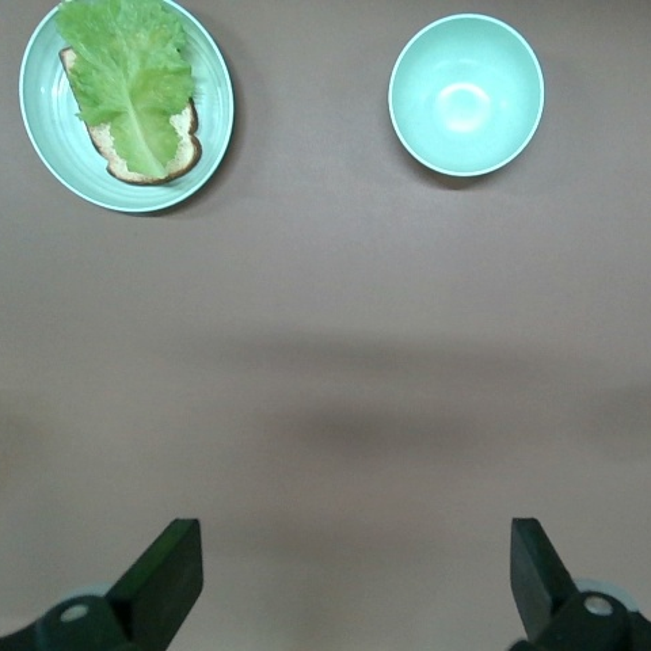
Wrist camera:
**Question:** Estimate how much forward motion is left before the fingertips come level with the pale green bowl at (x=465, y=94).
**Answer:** 35.2 cm.

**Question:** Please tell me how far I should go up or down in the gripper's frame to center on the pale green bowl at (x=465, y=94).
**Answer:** 25.6 cm up.

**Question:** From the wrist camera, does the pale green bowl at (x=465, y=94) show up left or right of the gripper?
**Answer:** Right.

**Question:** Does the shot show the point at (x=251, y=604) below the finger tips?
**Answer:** Yes.

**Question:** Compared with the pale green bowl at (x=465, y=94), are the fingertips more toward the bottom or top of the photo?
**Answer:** Bottom.

